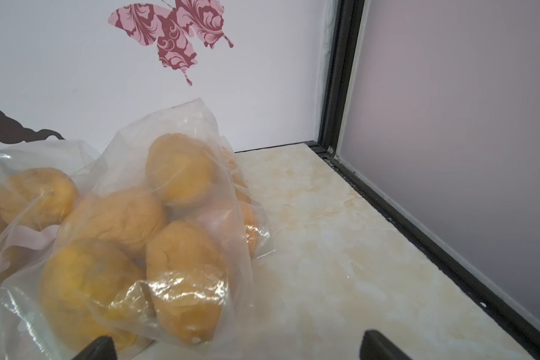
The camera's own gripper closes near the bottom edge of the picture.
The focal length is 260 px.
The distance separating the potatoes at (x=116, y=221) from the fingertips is 15.1 cm.
